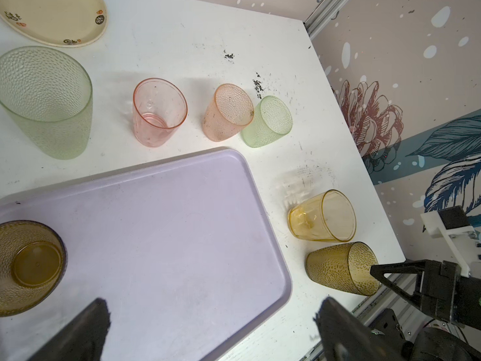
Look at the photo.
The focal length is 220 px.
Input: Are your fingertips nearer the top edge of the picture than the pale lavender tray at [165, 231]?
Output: No.
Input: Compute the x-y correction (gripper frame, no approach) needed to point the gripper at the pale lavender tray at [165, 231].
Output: Left: 7.0 centimeters, down: 12.1 centimeters.
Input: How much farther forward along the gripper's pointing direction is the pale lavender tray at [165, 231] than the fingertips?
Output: 20.0 centimeters.
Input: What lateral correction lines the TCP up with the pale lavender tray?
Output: Left: 7.0 centimeters.
